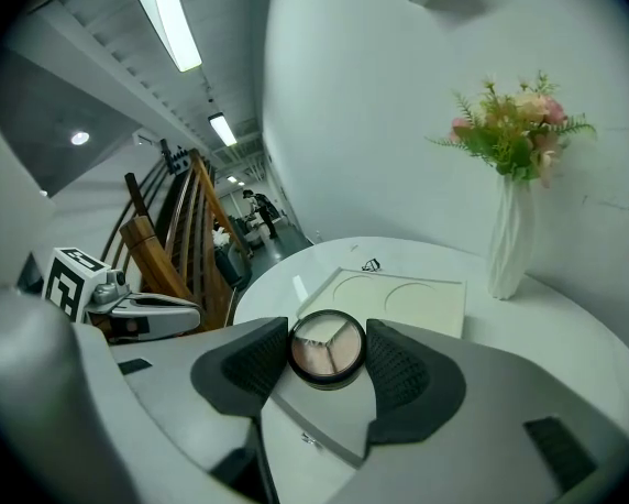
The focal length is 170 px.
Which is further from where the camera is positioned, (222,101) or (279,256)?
(279,256)

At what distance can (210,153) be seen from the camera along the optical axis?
283.4 centimetres

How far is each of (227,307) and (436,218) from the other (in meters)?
2.181

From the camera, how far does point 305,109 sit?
0.733 meters

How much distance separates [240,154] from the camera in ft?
11.065

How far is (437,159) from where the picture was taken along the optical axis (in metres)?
0.281

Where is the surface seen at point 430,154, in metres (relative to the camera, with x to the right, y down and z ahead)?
(0.261, -0.220, 0.292)

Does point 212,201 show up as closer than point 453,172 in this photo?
No

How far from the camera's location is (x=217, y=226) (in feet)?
9.294

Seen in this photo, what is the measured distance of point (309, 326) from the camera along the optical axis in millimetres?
101

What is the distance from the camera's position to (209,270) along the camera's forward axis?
6.049 ft

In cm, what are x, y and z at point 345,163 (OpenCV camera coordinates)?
(13.4, -38.8, 66.6)

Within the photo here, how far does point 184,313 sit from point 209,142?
3797 mm

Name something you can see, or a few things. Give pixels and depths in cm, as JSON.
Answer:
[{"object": "lid", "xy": [400, 299], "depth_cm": 22.4}, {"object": "round makeup compact", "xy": [327, 347], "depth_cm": 9.3}]

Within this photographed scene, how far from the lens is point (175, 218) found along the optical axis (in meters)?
1.366

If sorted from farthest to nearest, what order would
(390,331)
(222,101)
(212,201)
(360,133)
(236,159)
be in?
(236,159), (212,201), (222,101), (360,133), (390,331)

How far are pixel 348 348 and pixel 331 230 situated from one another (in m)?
1.340

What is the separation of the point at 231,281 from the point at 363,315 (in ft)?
8.106
